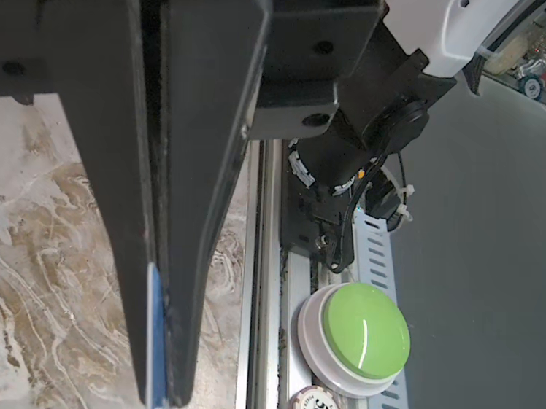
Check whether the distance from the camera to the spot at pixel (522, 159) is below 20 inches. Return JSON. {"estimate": false}
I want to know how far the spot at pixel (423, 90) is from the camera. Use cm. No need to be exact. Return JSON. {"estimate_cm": 41}
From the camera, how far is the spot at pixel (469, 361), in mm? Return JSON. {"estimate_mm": 488}
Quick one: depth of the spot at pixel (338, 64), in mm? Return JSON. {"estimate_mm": 148}
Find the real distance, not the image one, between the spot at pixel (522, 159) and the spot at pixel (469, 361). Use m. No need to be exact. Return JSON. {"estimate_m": 0.33}
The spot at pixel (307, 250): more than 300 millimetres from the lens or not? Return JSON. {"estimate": true}
